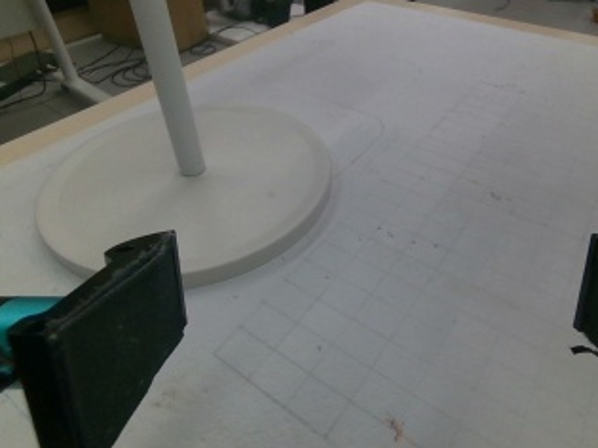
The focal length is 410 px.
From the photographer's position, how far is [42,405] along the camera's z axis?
6.0cm

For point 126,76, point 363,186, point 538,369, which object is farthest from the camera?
point 126,76

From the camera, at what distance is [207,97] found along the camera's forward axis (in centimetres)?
44.6

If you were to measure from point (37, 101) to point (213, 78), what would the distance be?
1873mm

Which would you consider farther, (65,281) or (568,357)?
(65,281)

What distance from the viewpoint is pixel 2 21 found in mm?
1786

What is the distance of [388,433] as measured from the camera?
0.18m

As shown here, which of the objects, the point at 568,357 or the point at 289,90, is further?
the point at 289,90

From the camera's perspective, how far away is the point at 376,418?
184mm

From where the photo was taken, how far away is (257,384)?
20.1cm

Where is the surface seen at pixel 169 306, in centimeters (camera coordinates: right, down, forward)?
(-2.7, 1.7, 9.0)

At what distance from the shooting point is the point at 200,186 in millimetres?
307

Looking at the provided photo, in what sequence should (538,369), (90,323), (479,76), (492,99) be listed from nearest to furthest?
(90,323)
(538,369)
(492,99)
(479,76)

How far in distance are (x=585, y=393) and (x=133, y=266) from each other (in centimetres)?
21.1

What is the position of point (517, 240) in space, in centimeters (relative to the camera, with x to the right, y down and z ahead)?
(14.7, 1.1, 26.4)

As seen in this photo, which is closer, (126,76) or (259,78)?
(259,78)

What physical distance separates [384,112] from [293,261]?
216 millimetres

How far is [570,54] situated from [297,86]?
0.38m

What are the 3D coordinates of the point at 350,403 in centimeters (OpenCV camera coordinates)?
(2.4, 8.4, 19.0)

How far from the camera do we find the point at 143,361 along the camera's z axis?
7.8cm

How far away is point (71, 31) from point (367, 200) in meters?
2.70

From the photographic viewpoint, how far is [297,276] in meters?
0.25

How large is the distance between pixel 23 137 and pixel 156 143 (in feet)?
0.47
